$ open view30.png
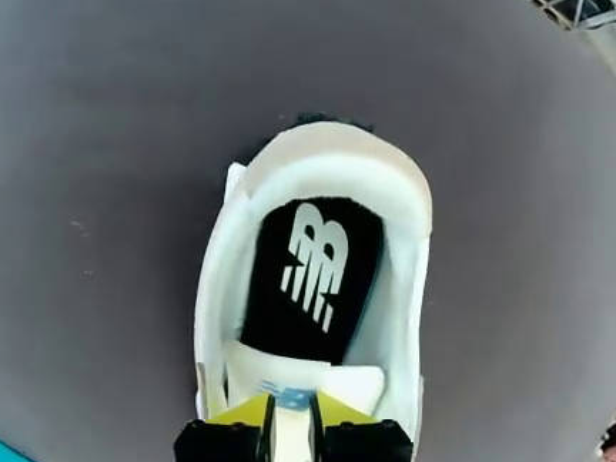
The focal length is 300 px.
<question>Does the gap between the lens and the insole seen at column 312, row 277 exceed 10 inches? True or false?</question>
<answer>False</answer>
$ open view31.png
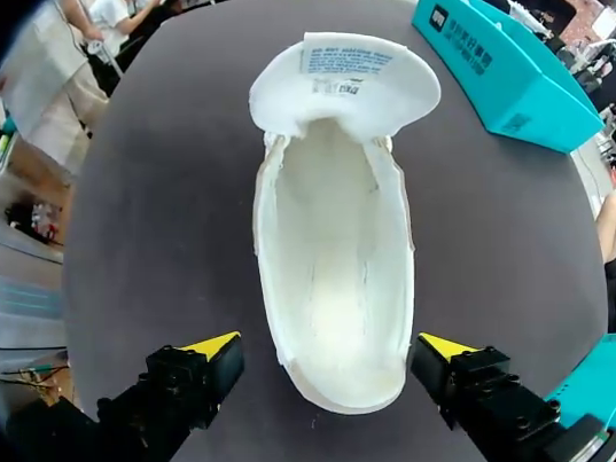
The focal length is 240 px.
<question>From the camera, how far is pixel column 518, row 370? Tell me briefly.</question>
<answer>Looks like 6.6 inches.</answer>
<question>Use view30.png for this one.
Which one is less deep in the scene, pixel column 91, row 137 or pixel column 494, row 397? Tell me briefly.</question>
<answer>Pixel column 91, row 137, by the look of it.</answer>
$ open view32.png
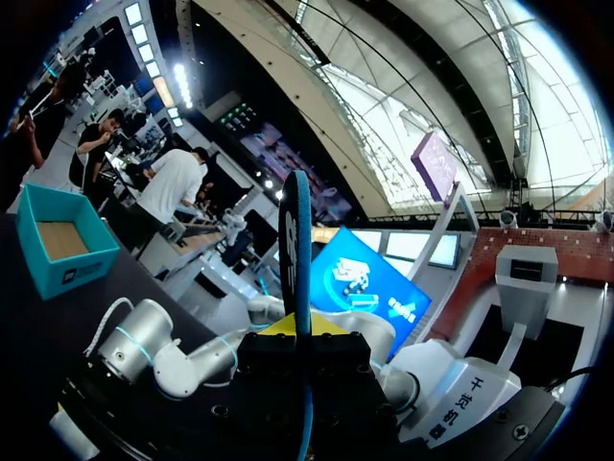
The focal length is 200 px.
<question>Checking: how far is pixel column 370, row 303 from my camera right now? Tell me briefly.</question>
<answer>58.4 inches or so.</answer>
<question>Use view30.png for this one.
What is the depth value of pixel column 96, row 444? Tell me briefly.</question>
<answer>Somewhere near 6.8 inches.</answer>
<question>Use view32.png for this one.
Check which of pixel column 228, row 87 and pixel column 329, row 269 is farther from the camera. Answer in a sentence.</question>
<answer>Pixel column 228, row 87 is the more distant one.</answer>
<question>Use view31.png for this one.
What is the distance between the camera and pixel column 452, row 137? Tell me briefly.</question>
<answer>Close to 10.1 inches.</answer>
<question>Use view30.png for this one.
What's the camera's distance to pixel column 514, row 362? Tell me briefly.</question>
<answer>Depth: 8.5 inches.</answer>
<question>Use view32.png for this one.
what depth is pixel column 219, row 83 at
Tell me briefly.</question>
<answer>169.7 inches.</answer>
